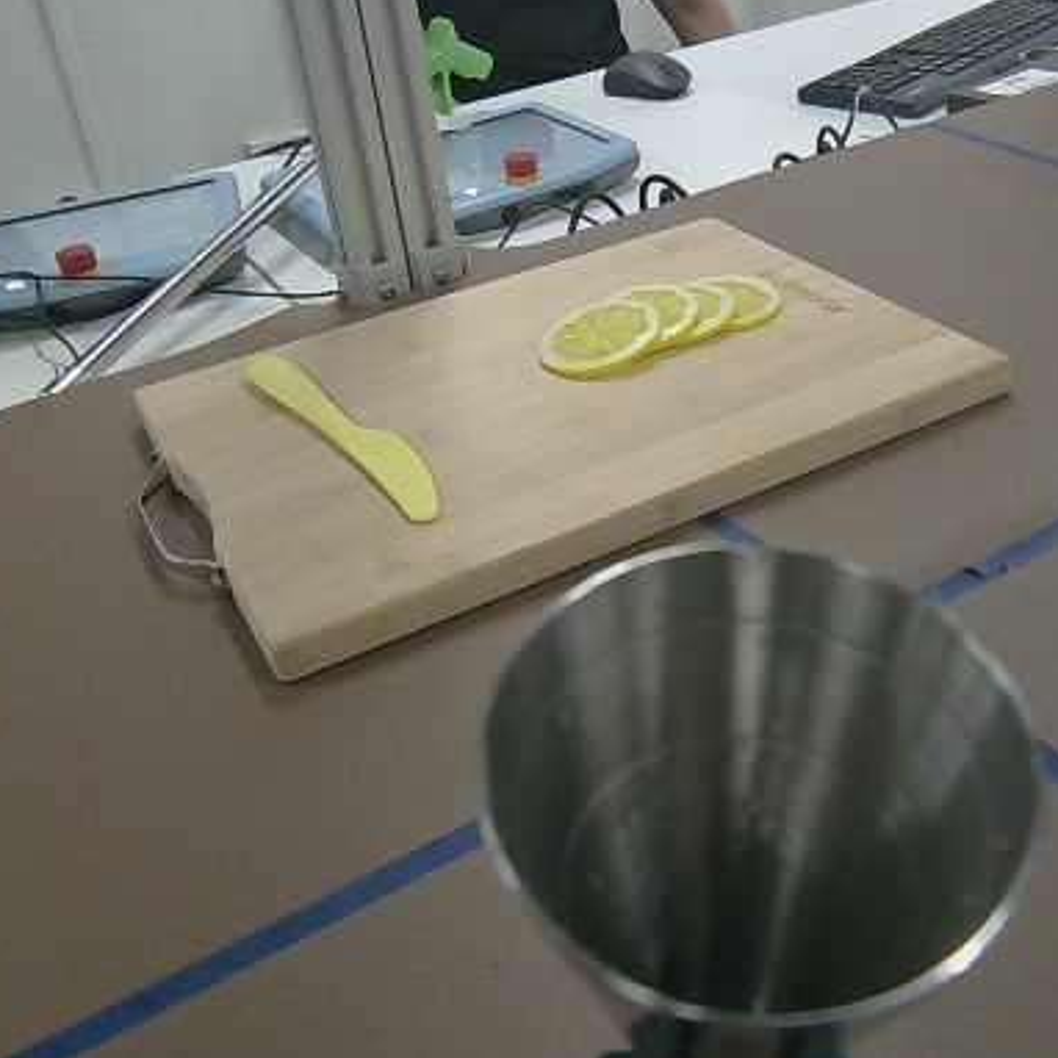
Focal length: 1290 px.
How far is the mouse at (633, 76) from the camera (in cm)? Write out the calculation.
True size ≈ 9.9 cm
Edge pixels: (602, 76), (691, 76)
Size in pixels = 691 - 602 = 89 px
Depth = focal length · true size / size in pixels = 1290 · 9.9 / 89 = 143.5 cm
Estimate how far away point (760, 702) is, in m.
0.208
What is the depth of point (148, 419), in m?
0.579
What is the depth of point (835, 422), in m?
0.522
